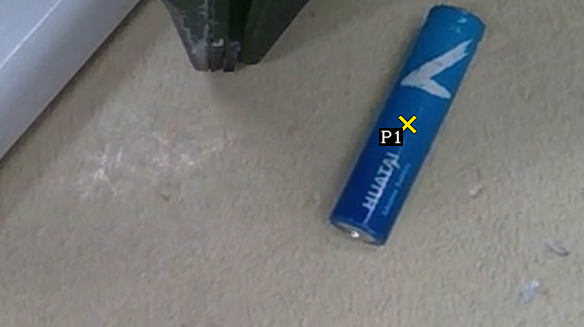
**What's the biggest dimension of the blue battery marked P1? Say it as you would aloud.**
four centimetres

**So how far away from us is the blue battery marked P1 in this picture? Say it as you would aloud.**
thirteen centimetres

